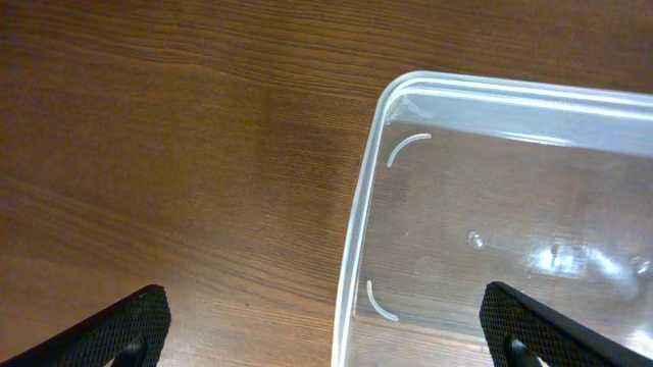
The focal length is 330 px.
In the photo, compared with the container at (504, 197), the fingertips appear lower.
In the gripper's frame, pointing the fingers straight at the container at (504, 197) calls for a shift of 0.13m right and 0.05m down.
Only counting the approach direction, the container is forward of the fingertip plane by 0.15m.
